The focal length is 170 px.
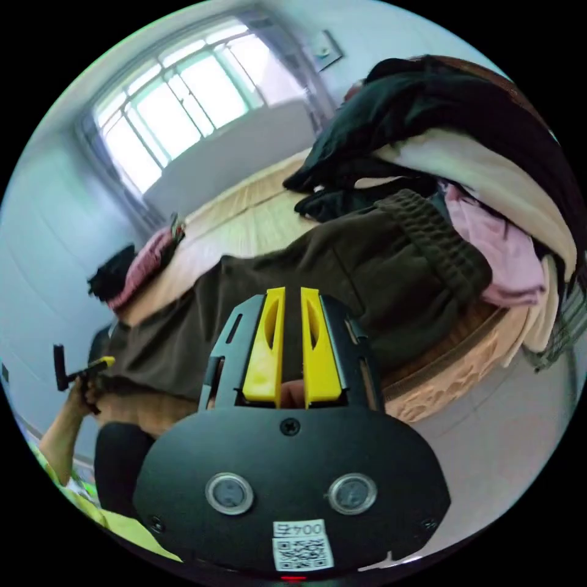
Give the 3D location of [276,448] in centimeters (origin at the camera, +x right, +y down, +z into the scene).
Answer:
(-0.6, 4.4, 3.9)

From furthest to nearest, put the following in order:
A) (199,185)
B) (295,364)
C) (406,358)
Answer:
(199,185)
(295,364)
(406,358)

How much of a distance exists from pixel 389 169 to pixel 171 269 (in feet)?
2.85

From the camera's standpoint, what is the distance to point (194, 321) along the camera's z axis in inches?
12.68

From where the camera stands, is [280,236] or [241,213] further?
[241,213]

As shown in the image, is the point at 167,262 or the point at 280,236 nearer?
the point at 280,236

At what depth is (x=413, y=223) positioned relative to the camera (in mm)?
158

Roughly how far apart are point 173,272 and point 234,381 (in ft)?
2.39

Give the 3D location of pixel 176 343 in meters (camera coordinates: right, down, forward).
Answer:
(-0.255, 0.095, 0.305)

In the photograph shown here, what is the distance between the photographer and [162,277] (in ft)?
2.08

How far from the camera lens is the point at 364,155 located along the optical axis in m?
0.34

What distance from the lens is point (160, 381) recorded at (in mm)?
249

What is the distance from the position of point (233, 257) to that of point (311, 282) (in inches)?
7.95

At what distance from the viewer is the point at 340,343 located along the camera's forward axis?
0.257 ft

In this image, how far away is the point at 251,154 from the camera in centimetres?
151.3

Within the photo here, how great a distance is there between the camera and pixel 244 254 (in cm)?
42.7

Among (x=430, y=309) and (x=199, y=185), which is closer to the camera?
(x=430, y=309)

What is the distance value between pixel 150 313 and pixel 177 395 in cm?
42.8

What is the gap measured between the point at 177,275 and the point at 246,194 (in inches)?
24.21

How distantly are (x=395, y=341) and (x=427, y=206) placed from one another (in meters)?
0.16

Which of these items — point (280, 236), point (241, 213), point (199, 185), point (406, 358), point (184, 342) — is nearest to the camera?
point (406, 358)

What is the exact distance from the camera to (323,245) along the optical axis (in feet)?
0.77

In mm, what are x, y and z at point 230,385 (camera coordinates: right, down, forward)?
(-26, 35, 61)
